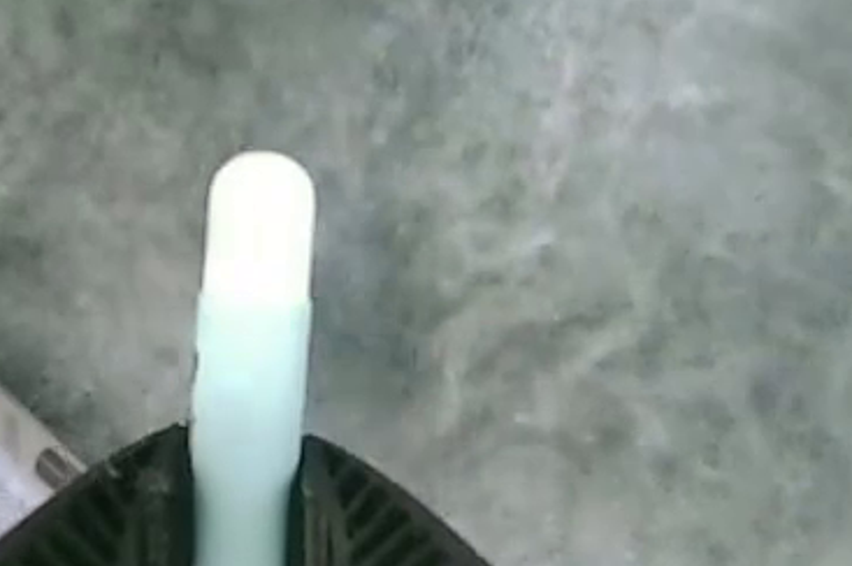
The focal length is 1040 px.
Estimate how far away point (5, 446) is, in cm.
14.0
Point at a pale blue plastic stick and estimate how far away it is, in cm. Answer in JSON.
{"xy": [261, 202], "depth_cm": 12.4}
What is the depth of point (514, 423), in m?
0.15
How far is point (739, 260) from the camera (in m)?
0.15
